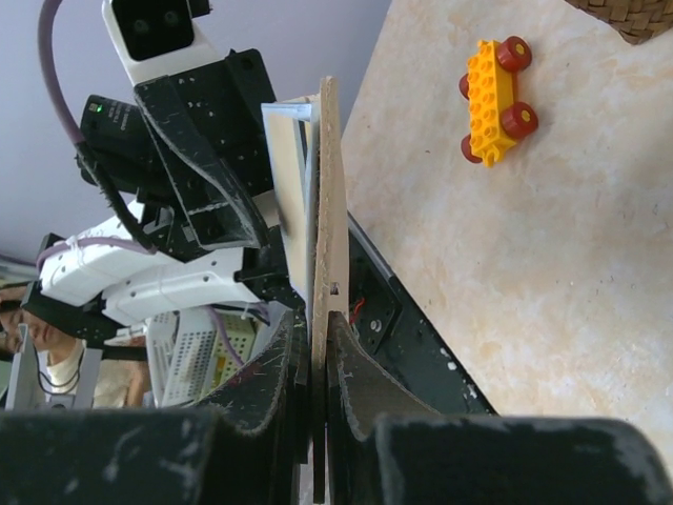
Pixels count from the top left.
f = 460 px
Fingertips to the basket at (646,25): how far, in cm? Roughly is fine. 28 cm.
